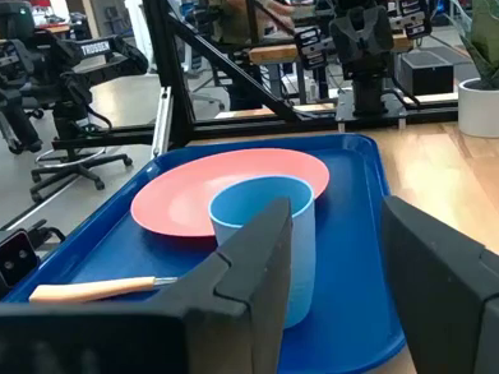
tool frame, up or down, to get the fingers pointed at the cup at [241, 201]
down
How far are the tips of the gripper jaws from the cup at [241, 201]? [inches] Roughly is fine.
9
